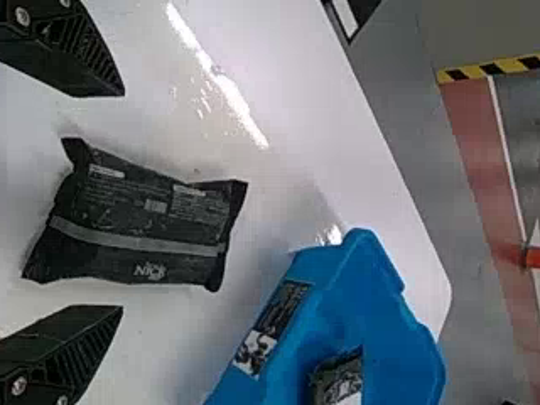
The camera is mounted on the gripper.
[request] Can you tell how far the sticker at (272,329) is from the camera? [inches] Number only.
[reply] 12.3
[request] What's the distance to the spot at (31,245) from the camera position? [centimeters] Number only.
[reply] 21.4
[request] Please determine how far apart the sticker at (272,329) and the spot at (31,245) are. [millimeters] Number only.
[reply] 194
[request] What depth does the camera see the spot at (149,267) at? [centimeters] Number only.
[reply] 23.7
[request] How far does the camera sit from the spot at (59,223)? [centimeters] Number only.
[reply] 20.8
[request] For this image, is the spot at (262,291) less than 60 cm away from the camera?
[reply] Yes.
